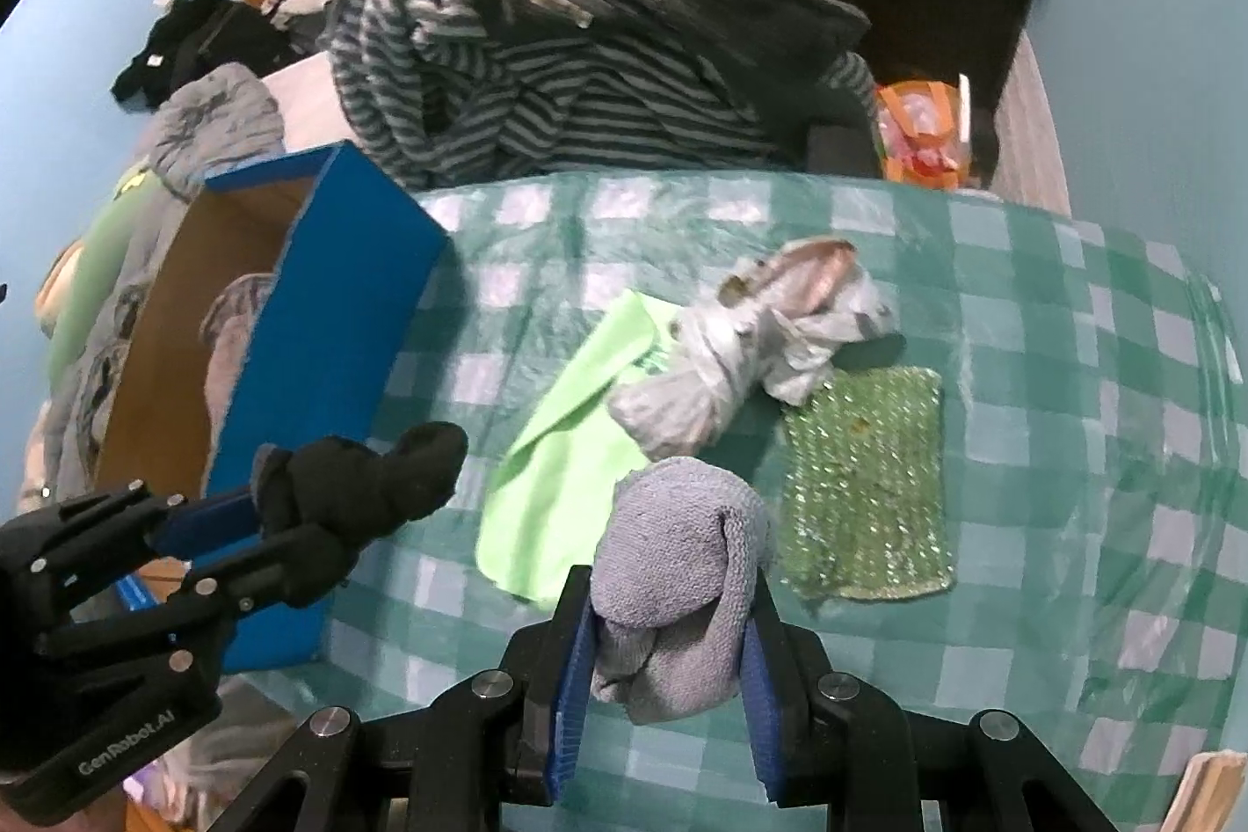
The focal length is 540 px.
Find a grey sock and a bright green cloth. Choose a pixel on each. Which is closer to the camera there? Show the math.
Grey sock: at (685, 544), depth ≈ 10.2 cm
Bright green cloth: at (547, 504), depth ≈ 26.9 cm
Depths: 10.2 < 26.9
Closer: grey sock
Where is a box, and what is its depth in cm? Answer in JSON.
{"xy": [352, 251], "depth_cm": 25.3}
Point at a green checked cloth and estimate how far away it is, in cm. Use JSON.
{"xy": [1099, 472], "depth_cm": 20.8}
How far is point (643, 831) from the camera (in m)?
0.223
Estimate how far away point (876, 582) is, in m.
0.222
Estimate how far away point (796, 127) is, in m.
0.389
